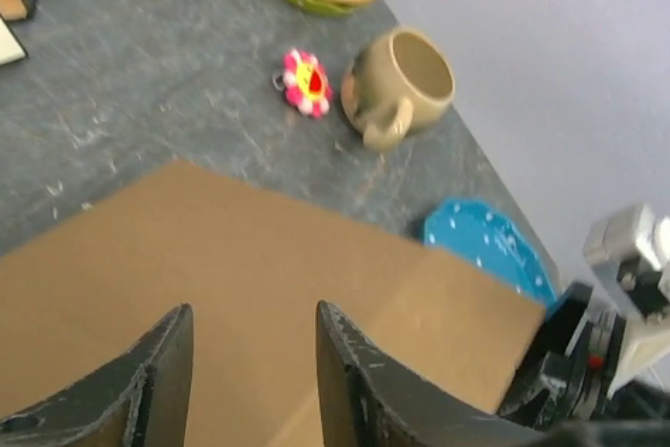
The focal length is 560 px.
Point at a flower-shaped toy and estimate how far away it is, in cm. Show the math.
Location: (303, 78)
Endpoints: (284, 55), (325, 111)
Size in pixels = sqrt((325 - 284)^2 + (111 - 55)^2) = 69 px
True size: about 6.8 cm
Depth = focal length * true size / size in pixels = 560 * 6.8 / 69 = 55.2 cm
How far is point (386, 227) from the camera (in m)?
0.545
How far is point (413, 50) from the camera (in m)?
0.545
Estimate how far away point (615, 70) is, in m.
0.597
